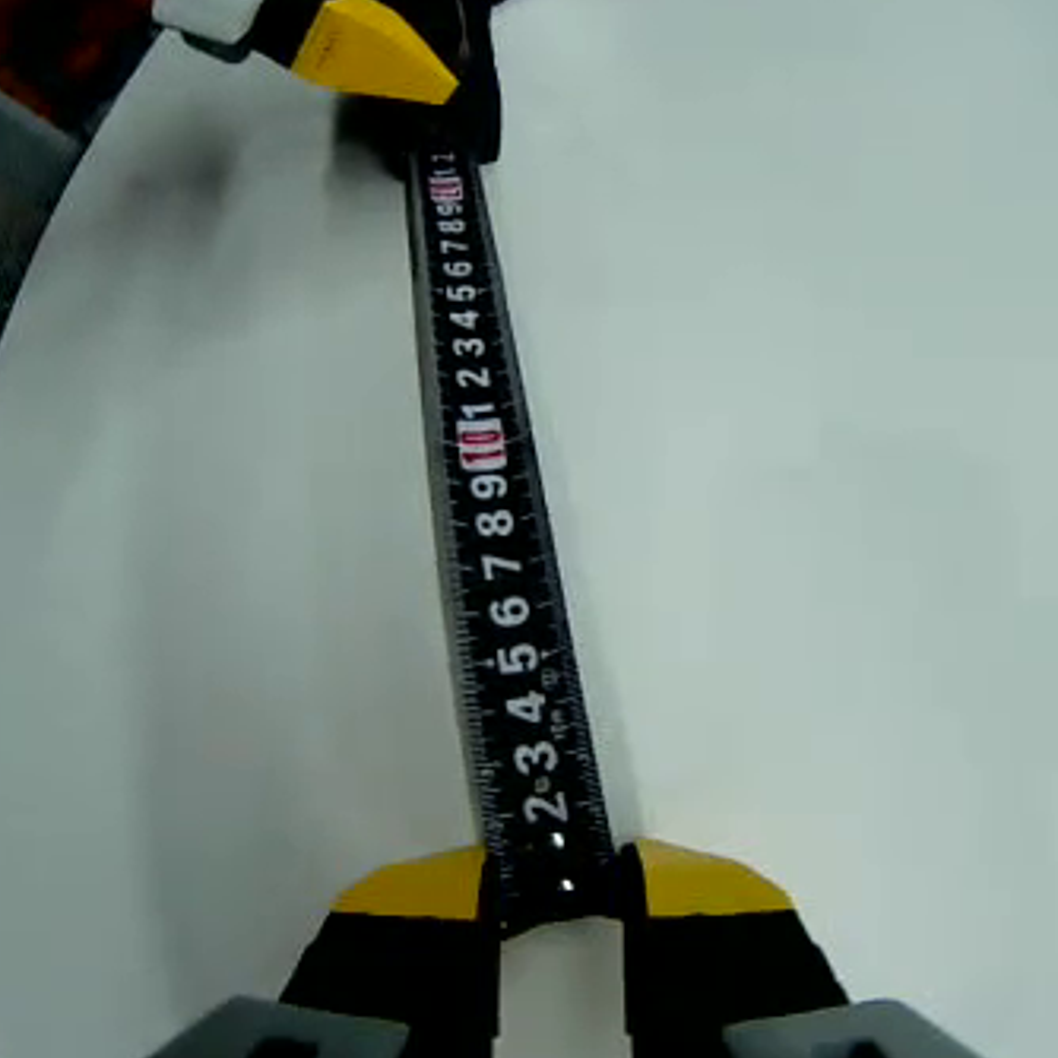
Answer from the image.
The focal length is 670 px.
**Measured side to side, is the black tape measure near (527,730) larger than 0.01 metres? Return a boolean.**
true

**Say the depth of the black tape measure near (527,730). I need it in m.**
about 0.117 metres

